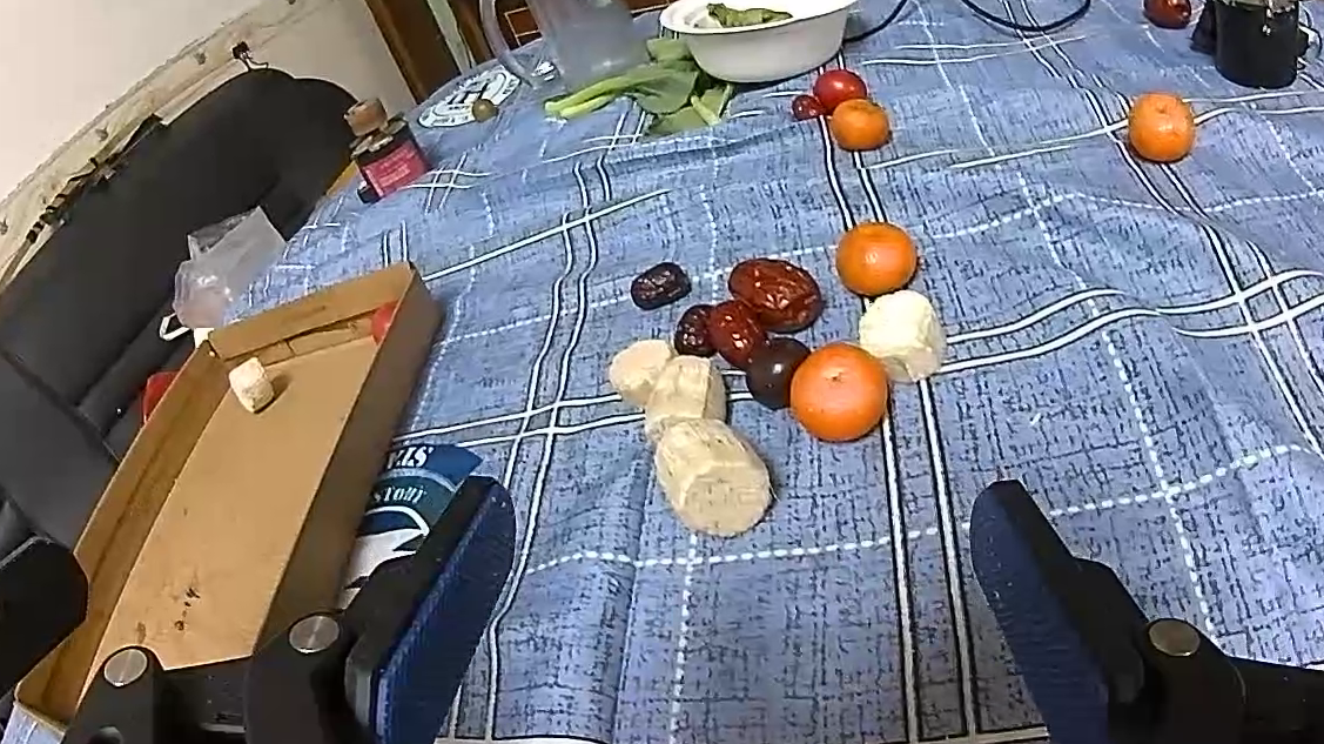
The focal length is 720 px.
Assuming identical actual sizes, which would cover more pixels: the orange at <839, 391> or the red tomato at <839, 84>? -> the orange
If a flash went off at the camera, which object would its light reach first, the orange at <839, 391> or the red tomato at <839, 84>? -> the orange
